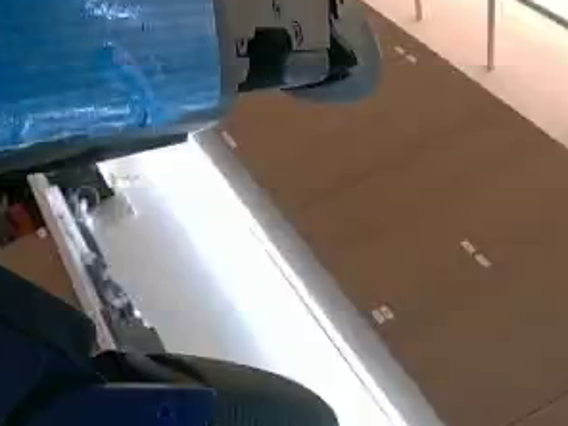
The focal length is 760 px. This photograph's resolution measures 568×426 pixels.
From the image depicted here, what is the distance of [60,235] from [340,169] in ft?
3.407

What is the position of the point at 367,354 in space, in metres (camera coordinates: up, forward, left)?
(-0.425, 2.270, -0.249)

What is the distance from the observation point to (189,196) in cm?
302.1

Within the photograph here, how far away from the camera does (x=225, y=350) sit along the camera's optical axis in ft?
8.154

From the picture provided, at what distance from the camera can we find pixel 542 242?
2.357 m

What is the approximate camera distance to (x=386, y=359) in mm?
2239

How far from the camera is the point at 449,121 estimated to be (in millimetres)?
2803

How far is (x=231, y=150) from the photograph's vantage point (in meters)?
2.987

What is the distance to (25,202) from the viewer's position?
293.0 centimetres

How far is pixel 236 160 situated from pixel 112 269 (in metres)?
0.639

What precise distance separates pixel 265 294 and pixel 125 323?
1.612ft

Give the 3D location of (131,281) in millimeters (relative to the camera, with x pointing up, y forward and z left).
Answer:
(-255, 2775, 570)

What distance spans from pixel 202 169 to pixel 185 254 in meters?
0.443

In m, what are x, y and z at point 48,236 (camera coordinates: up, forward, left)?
(-0.087, 2.683, 0.854)

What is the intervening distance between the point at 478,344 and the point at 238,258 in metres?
0.950

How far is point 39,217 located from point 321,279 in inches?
44.81

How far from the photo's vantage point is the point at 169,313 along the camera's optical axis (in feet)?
8.663

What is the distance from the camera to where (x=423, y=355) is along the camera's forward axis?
218.4cm
